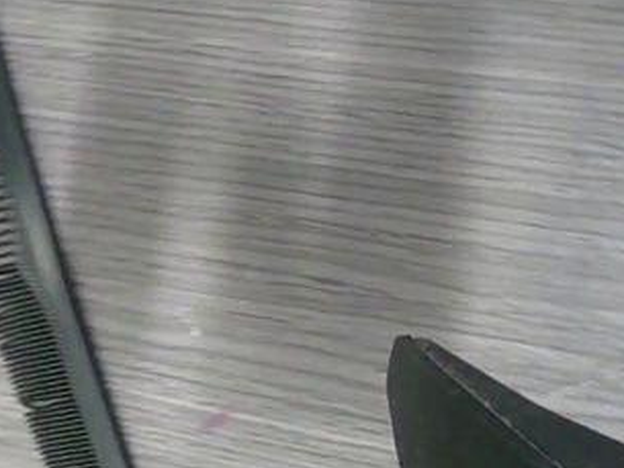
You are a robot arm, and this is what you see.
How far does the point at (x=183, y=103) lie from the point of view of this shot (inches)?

7.6 inches

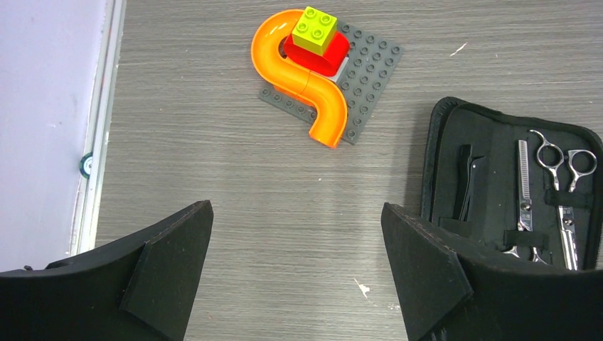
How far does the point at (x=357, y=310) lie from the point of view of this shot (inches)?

12.8 inches

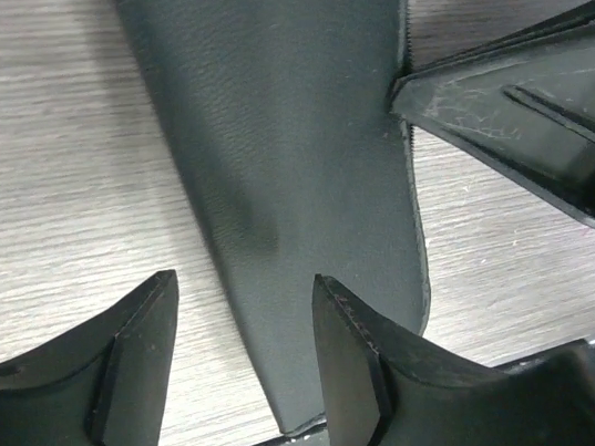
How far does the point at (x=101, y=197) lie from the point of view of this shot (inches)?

6.4 inches

